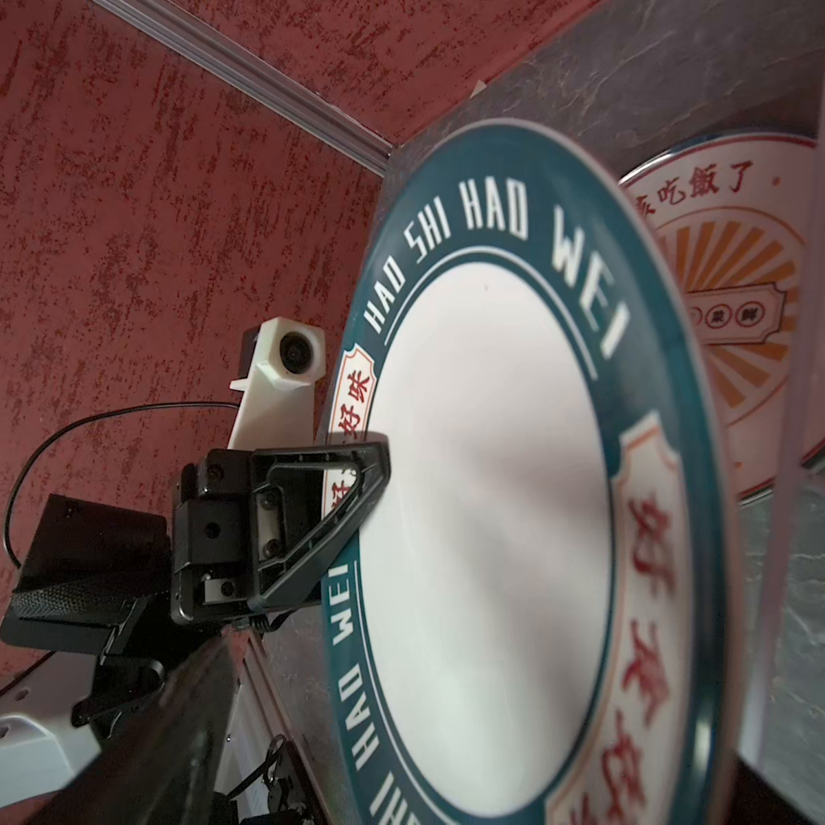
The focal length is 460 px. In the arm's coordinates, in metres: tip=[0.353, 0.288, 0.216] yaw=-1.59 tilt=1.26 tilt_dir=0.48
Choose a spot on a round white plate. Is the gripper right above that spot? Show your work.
Round white plate: pixel (531, 599)
Going straight down, the gripper lands at: (505, 667)
Error right in the image ≈ 0.013 m
Error up in the image ≈ 0.012 m
Image right, in the arm's axes = (cos(yaw), sin(yaw)) = (cos(-1.59), sin(-1.59)) = (-0.019, -1.000)
Image up, in the arm's axes = (-sin(yaw), cos(yaw)) = (1.000, -0.019)
Move = error right × image right + error up × image up = 0.013 × (-0.019, -1.000) + 0.012 × (1.000, -0.019) = (0.012, -0.013) m
Target = tip + move = (0.353, 0.288) + (0.012, -0.013) = (0.365, 0.275) m
Distance to move = √(0.012² + (-0.013)²) = 0.018 m
Lined up (within 0.02 m)? 0.018 < 0.02, so yes
